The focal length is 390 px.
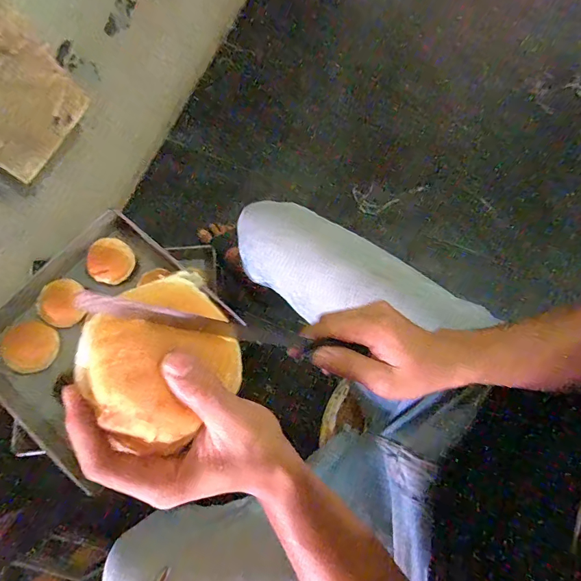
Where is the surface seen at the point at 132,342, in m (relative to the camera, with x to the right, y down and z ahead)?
(-0.091, 0.030, 0.227)

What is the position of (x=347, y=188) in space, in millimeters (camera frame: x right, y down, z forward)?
(129, -232, 894)

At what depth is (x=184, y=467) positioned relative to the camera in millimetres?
242

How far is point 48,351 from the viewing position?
0.826 m

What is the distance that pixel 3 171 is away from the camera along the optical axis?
2.415 ft

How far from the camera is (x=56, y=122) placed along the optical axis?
769mm

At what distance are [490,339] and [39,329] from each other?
848 millimetres

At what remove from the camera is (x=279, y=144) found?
2.917 feet

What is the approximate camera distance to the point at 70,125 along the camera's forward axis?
0.803 metres

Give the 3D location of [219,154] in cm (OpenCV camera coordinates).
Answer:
(-17.0, -32.5, 93.9)

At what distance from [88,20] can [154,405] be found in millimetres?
889

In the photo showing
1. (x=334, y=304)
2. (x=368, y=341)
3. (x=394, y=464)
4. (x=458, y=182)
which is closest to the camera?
(x=368, y=341)

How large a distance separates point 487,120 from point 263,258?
13.12 inches

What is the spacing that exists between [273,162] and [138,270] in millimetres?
404

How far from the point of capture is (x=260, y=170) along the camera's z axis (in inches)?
37.55

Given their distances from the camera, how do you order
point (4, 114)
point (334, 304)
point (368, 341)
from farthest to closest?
point (4, 114) > point (334, 304) > point (368, 341)

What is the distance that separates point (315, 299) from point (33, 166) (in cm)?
62.6

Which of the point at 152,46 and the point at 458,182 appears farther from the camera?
the point at 152,46

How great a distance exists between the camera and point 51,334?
83.0cm

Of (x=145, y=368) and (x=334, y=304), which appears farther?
(x=334, y=304)

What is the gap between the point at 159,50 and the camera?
0.988 m

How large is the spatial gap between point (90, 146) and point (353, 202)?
652 mm
